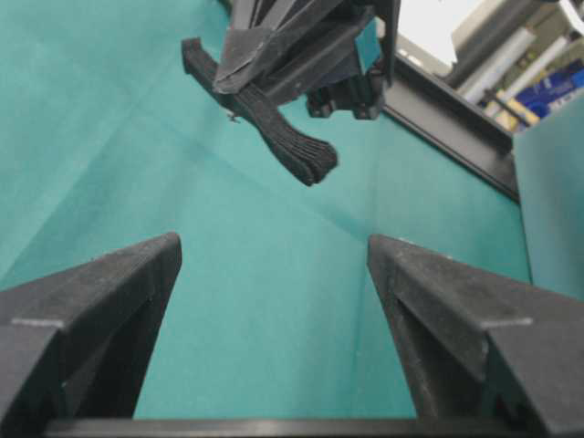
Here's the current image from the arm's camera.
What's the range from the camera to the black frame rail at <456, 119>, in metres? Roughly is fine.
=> roughly 0.84 metres
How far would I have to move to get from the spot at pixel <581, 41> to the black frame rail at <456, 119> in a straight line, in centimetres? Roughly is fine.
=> roughly 188 centimetres
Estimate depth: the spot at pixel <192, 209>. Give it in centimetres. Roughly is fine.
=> roughly 45 centimetres
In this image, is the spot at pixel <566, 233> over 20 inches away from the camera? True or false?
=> true
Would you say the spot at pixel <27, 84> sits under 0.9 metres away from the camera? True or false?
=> true
